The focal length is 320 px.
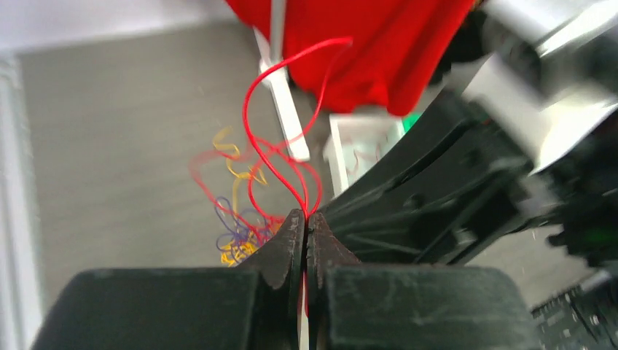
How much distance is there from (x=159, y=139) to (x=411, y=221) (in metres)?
0.459

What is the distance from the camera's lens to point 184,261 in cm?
45.3

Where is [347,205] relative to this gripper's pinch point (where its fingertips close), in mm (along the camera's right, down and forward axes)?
(24, -2, 25)

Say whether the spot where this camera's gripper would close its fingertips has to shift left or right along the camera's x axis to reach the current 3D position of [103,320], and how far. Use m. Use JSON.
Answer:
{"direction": "left", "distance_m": 0.018}

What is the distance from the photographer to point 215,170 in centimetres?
51.1

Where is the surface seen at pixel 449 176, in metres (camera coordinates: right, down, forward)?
(0.065, 0.000, 0.146)

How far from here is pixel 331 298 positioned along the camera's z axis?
3.4 centimetres

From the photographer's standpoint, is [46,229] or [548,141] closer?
[548,141]

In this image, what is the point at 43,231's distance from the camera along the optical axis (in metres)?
0.438

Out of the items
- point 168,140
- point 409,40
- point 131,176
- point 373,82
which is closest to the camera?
point 409,40

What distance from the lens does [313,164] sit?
54.4cm

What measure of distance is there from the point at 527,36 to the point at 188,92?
0.539 m

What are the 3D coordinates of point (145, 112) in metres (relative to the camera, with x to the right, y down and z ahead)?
(-0.277, -0.109, 0.530)

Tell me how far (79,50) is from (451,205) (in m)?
0.668

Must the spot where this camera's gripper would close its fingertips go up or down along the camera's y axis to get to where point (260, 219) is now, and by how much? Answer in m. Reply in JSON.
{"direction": "down", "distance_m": 0.048}

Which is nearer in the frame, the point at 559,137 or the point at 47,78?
the point at 559,137

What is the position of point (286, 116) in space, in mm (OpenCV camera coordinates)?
(-39, -105, 548)

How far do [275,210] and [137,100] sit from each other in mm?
304

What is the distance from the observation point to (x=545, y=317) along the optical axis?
20.00 inches

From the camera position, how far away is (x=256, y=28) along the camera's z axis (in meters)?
0.571

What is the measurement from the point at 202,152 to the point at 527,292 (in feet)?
1.933

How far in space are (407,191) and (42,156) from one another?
1.825ft

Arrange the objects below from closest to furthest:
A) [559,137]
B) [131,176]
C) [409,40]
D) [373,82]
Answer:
1. [559,137]
2. [409,40]
3. [373,82]
4. [131,176]

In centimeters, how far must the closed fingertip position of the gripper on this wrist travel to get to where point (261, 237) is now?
34.9

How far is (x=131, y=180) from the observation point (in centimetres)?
48.3

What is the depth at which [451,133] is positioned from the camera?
15.0 cm

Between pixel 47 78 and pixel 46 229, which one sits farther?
pixel 47 78
